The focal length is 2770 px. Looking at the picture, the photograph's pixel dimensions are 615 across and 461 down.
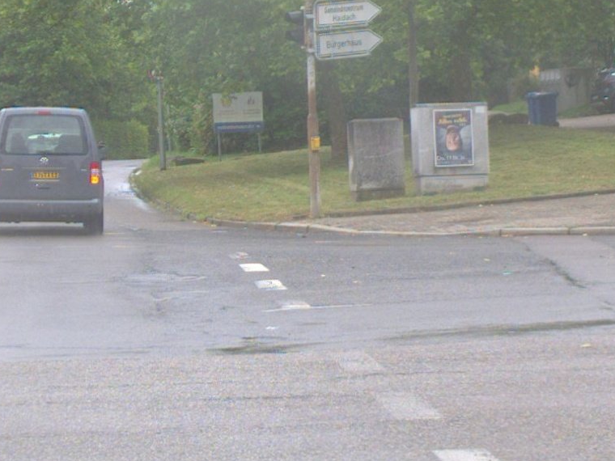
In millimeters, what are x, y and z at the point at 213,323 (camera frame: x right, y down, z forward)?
(-763, 754, 22544)

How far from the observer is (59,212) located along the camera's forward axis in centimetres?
3846

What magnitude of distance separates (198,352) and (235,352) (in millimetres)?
303

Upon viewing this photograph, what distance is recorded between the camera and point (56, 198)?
38539mm

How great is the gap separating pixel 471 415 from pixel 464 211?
2709 cm

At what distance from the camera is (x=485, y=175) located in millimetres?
43491

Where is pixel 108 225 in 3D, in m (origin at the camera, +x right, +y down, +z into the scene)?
(-2.83, -0.07, 39.27)

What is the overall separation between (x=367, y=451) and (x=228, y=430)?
1.52 metres

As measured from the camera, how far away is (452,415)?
1479 cm

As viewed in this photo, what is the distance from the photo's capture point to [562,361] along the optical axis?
1819 centimetres

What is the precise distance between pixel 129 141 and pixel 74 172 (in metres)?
0.87

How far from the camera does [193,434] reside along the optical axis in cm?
1424

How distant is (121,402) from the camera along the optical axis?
16.0 meters

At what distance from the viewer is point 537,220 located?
39.6 metres

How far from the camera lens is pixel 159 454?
13379 mm

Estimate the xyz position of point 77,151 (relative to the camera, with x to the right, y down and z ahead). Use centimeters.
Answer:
(-321, -109, 3854)
